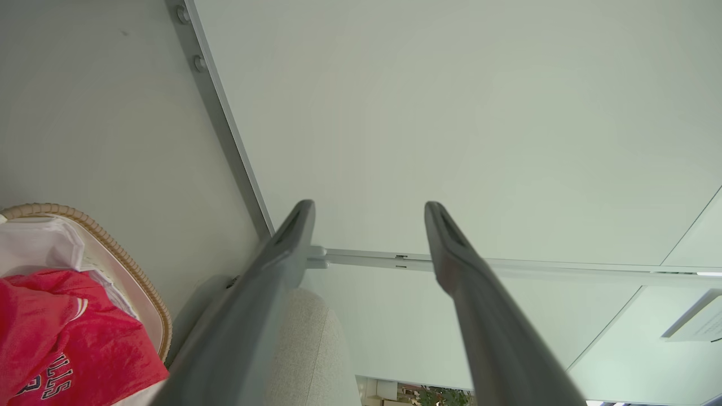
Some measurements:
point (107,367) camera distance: 12.2in.
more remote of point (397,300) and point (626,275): Point (397,300).
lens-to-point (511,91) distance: 20.5in.
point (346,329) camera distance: 47.7in.
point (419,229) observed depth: 30.7in.
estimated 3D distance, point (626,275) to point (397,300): 27.3in.
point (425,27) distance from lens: 19.0in.
